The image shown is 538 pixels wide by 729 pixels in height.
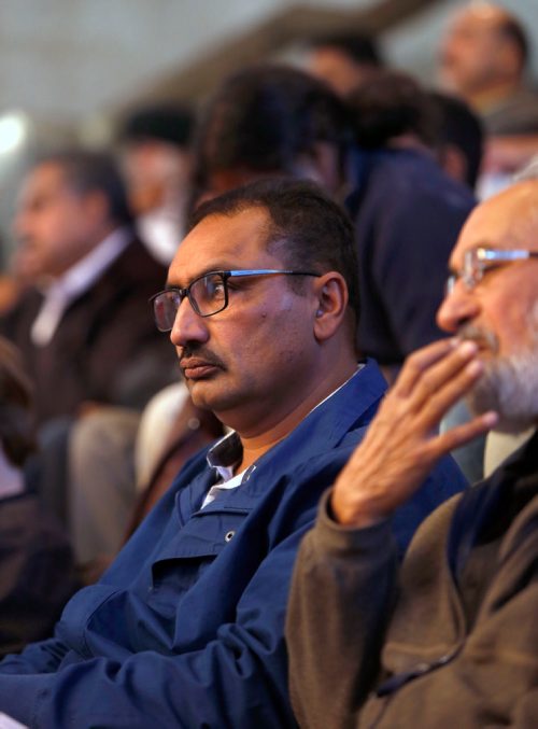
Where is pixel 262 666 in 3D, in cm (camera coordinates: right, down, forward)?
(-1, 42, 362)

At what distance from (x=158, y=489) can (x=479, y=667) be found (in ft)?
10.4

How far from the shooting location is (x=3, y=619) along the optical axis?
17.2ft

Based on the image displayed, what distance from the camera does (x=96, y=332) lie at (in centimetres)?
920

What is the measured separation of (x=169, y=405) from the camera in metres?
7.45

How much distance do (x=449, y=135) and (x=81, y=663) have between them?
4336 mm

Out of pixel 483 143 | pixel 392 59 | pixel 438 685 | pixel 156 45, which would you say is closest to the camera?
pixel 438 685

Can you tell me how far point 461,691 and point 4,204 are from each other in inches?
469

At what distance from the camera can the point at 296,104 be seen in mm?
6586

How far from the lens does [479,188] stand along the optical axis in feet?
29.9

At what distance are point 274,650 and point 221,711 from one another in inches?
5.3

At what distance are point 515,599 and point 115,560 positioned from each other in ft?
5.51

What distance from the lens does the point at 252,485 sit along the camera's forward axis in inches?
163

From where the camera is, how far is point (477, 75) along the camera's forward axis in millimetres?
10273

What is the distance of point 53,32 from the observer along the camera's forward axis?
16359 mm

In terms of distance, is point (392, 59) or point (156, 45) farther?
point (156, 45)

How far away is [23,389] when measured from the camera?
20.7ft

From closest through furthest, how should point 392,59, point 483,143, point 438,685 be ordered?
point 438,685, point 483,143, point 392,59

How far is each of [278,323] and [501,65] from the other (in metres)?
5.96

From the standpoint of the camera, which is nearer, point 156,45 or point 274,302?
point 274,302

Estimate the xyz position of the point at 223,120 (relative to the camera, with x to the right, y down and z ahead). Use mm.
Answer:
(-115, -617, 6586)

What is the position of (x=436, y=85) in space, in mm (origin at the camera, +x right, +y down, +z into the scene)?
(771, -1284, 12023)

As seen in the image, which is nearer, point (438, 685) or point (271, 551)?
point (438, 685)
